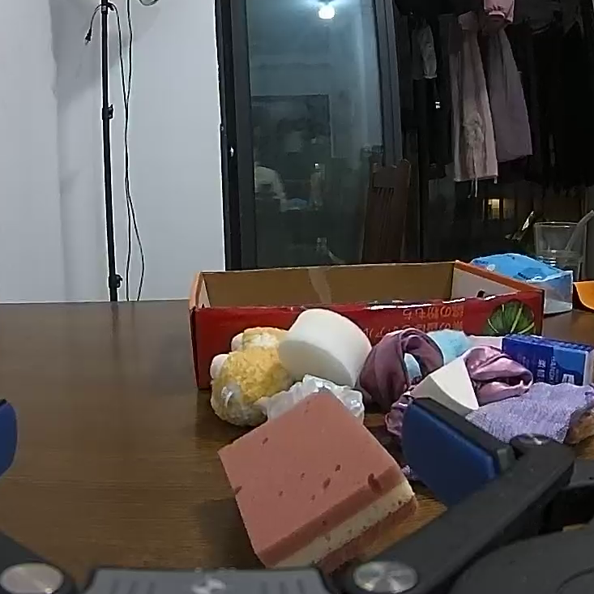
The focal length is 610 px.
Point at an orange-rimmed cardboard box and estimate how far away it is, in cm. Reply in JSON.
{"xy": [467, 304], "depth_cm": 50.0}
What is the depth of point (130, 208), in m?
2.15
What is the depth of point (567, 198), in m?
3.43
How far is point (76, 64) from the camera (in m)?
2.11
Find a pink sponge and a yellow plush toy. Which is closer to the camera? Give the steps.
Pink sponge: pixel (315, 487), depth ≈ 24.8 cm
Yellow plush toy: pixel (247, 373), depth ≈ 41.4 cm
Depths: 24.8 < 41.4
Answer: pink sponge
